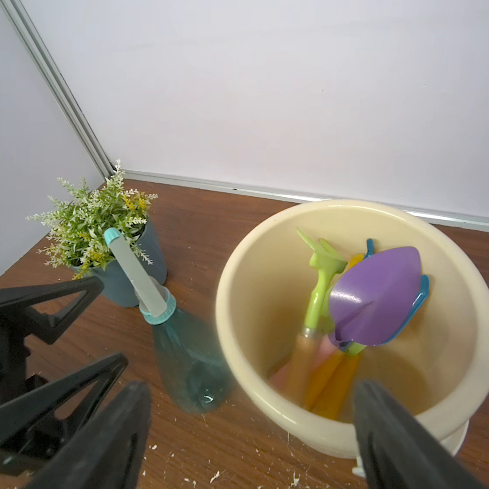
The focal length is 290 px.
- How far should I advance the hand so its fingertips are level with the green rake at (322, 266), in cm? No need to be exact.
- 20 cm
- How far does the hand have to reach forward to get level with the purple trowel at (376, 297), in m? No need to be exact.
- 0.17 m
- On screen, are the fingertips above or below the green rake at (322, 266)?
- Below
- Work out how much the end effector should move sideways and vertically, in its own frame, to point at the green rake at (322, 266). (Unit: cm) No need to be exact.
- Right: 9 cm and down: 8 cm
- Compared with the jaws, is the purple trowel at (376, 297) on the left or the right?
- Right
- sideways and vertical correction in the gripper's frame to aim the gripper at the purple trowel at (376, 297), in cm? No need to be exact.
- Right: 13 cm and down: 10 cm
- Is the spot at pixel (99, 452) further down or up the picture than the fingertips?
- Down
